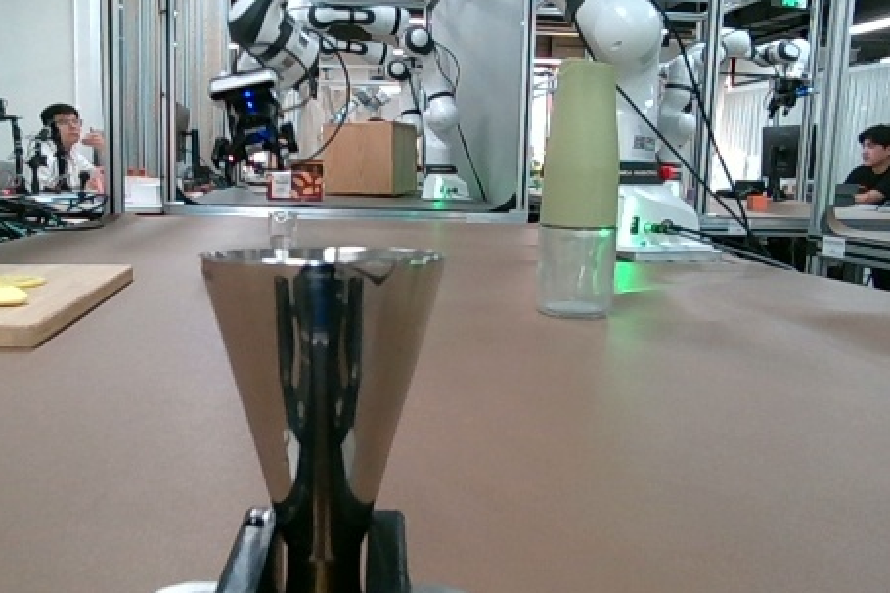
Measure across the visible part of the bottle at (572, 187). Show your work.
Real span ≈ 6.5 cm
Opposite edges: (545, 186), (617, 190)
Apparent span = √((617 - 545)² + (190 - 186)²) = 72 px
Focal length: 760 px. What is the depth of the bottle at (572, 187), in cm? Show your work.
Depth = focal length · real span / apparent span = 760 · 6.5 / 72 = 68.6 cm
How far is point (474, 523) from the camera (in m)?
0.285
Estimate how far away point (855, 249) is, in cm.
177.9
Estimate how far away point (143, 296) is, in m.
0.755
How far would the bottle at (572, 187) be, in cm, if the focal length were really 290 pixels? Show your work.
Depth = focal length · real span / apparent span = 290 · 6.5 / 72 = 26.2 cm
